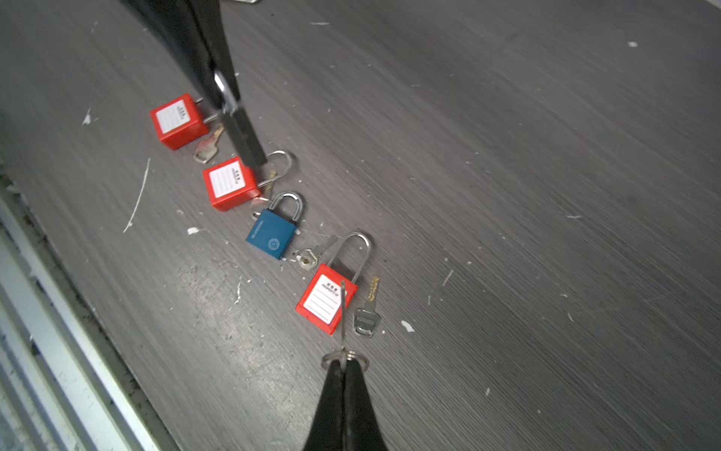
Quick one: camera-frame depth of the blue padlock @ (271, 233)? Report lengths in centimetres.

roughly 23.9 centimetres

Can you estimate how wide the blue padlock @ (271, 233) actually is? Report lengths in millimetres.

roughly 37 millimetres

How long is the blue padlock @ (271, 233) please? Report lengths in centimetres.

roughly 6.3 centimetres

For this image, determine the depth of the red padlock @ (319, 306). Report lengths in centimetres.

roughly 21.8 centimetres

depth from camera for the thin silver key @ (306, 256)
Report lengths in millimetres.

roughly 246 millimetres

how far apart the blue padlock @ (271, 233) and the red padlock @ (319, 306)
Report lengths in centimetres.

roughly 7.8 centimetres

